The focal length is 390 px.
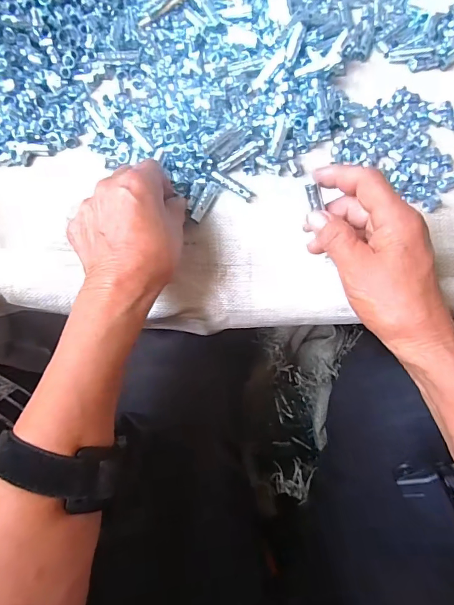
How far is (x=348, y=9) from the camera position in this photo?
0.41 m

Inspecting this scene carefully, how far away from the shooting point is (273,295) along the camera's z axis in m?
0.33

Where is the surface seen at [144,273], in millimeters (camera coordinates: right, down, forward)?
(-54, -19, 258)

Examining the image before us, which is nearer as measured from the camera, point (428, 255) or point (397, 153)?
point (428, 255)

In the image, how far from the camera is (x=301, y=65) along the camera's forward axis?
37.0 cm

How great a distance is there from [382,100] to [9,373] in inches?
16.12

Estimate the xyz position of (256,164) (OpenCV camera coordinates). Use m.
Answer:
(0.027, -0.125, 0.357)

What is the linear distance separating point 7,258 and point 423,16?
1.507 ft

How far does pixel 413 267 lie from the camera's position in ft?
0.80

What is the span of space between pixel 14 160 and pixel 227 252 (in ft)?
0.72

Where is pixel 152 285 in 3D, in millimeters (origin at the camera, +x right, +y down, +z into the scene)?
(-50, -11, 263)

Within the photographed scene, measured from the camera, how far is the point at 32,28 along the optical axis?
369 mm

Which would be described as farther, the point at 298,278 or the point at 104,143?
the point at 104,143

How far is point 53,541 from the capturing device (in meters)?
0.21

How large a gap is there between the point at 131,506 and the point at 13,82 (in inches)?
14.69

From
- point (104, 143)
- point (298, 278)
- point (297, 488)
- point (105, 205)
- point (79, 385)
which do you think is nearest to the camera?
point (79, 385)

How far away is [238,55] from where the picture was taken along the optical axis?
379 mm

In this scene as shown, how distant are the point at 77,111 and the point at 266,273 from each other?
0.23 m

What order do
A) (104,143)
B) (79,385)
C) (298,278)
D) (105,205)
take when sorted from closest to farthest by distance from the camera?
(79,385)
(105,205)
(298,278)
(104,143)

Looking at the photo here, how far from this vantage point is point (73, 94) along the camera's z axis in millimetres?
373

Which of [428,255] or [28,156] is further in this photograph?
[28,156]

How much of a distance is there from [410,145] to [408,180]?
3.8 centimetres

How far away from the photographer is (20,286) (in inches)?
13.07
